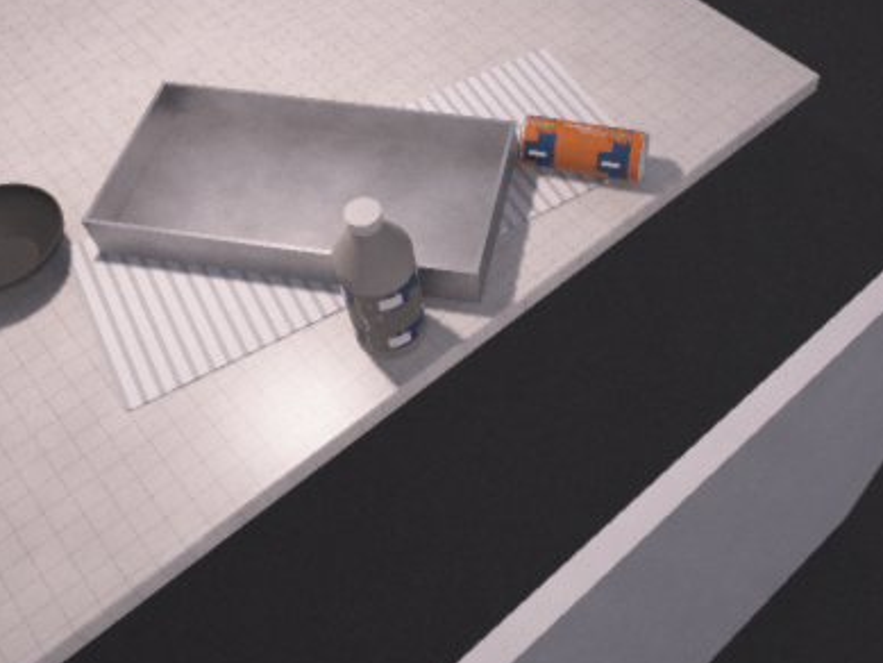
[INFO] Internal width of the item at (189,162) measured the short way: 19.2 cm
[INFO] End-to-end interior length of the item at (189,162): 38.6 cm
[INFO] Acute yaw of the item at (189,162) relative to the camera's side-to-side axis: 13 degrees
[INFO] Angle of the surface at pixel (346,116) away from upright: 1 degree
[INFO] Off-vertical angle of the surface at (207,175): 90 degrees
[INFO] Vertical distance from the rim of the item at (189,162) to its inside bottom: 4.4 cm
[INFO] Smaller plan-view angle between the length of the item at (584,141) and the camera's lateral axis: 16 degrees
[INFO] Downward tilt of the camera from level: 57 degrees
